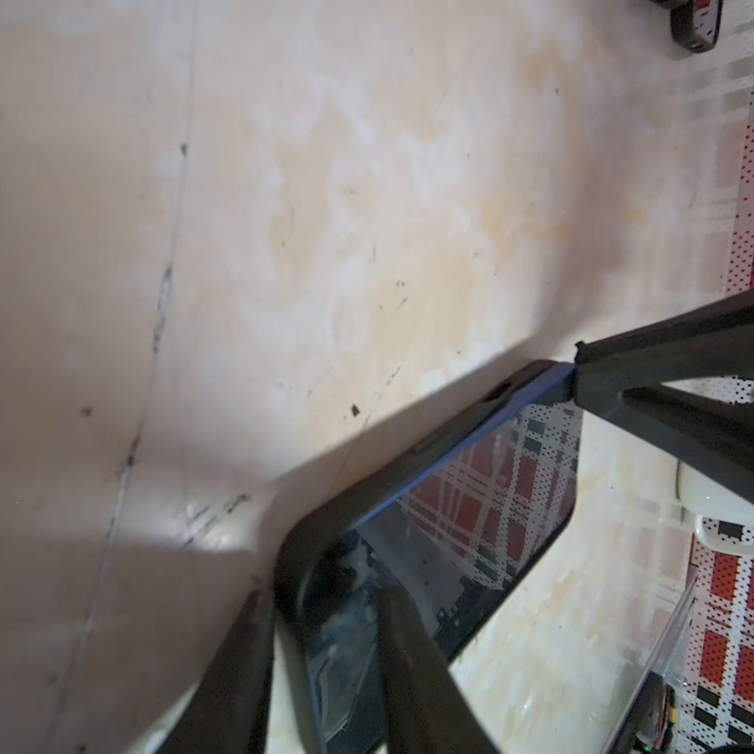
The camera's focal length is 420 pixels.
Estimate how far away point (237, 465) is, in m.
0.091
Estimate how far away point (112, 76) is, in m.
0.067
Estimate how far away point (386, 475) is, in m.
0.115
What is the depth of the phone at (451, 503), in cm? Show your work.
Actual size ~ 13.8 cm
Opposite edges: (291, 687), (572, 366)
Size in the image = sqrt((572 - 291)**2 + (687 - 366)**2) = 427 px
Distance from the camera = focal length * actual size / size in the image = 420 * 13.8 / 427 = 13.6 cm
